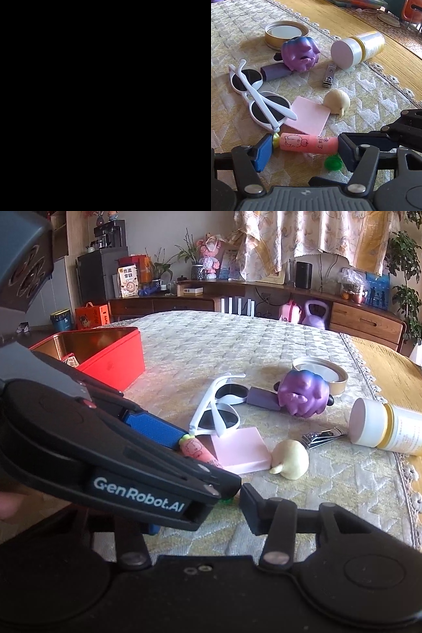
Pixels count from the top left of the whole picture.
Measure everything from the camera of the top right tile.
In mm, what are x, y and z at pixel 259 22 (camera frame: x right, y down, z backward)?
(-122, -180, -335)

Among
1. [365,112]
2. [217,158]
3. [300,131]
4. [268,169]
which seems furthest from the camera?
[365,112]

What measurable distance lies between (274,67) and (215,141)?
0.378 ft

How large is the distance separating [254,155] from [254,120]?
0.249 ft

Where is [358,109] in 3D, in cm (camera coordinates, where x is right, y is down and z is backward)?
(5.3, 0.5, -21.5)

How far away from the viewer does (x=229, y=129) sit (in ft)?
0.54

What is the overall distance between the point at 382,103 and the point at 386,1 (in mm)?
530

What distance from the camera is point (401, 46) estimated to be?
1.257 ft

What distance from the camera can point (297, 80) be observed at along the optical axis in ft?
0.75

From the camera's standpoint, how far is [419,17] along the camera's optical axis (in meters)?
0.49

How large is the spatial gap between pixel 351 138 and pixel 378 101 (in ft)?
0.33

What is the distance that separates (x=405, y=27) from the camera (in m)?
0.52

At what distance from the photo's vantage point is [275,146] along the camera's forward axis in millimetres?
154

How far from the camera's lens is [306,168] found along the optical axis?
153mm

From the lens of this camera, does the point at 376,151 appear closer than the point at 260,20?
Yes

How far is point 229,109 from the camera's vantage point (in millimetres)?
179
